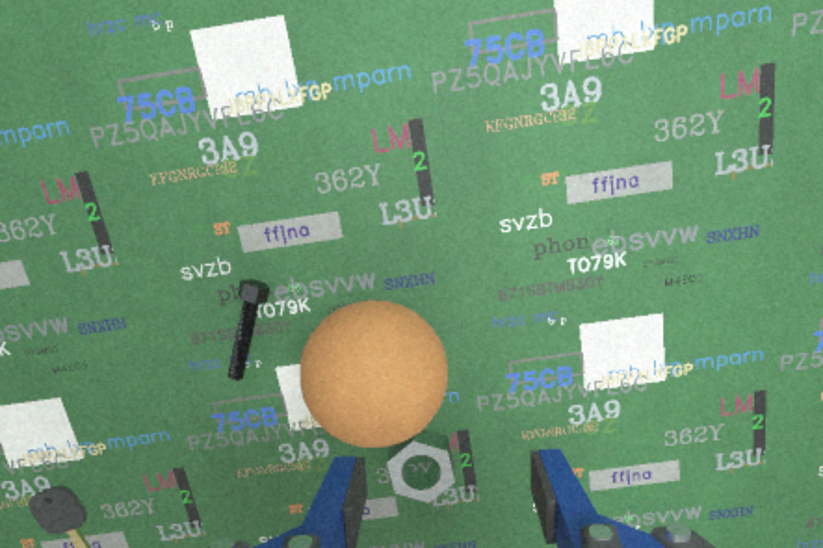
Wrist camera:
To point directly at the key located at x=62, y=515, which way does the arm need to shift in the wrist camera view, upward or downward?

down

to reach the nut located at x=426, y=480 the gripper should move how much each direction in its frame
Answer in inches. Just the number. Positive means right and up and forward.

(-0.4, -3.3, 5.3)

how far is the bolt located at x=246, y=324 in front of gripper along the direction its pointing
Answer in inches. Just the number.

5.2

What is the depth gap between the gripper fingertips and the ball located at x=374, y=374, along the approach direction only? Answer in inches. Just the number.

3.1

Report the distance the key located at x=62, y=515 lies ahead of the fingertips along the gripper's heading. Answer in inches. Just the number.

5.6

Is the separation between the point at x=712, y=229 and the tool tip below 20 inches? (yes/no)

yes

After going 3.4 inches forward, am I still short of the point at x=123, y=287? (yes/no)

yes

